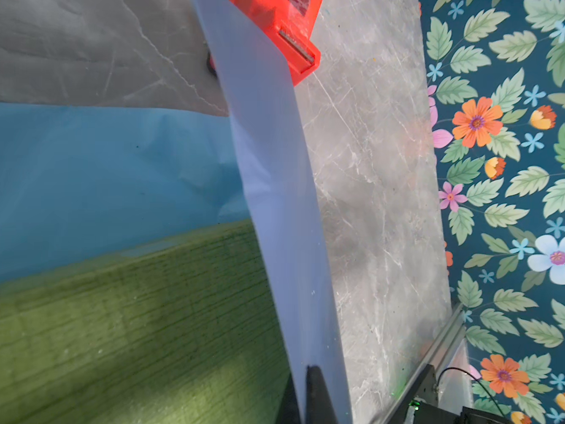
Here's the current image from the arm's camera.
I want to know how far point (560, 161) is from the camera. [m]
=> 0.453
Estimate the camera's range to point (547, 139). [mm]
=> 463
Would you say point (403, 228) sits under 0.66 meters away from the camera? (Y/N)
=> Y
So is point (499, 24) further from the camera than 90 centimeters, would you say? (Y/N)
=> N
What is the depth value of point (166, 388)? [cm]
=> 11.1
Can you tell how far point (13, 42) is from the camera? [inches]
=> 5.9
